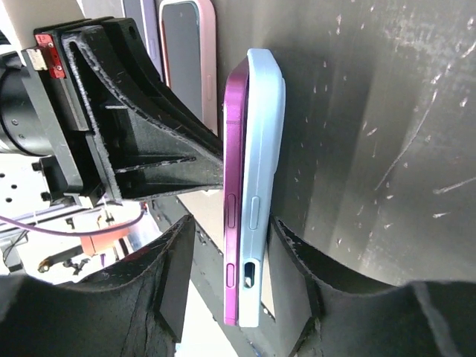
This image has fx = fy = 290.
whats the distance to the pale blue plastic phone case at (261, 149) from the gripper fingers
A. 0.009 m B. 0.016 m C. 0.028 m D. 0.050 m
D
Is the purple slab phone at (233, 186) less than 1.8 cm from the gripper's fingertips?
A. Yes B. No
B
